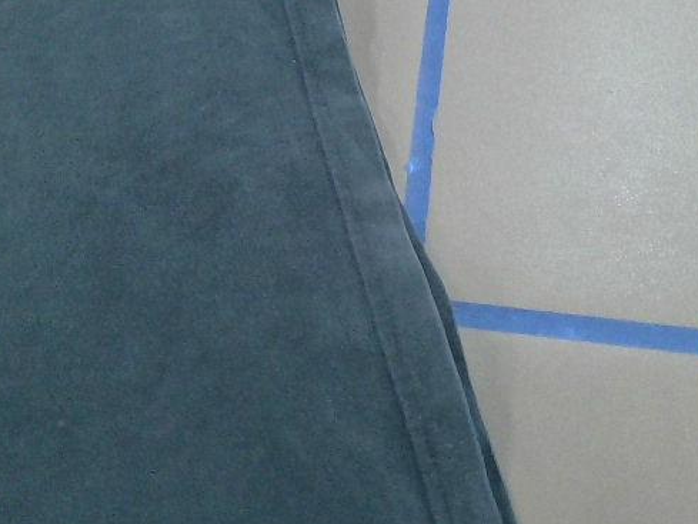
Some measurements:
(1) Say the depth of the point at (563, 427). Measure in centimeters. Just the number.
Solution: 22.9
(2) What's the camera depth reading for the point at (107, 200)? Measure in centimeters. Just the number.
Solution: 26.9
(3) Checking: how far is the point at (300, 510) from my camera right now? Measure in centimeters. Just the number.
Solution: 22.1
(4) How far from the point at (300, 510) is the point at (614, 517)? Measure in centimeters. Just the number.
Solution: 10.3
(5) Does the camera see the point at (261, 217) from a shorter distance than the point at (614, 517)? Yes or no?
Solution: No.
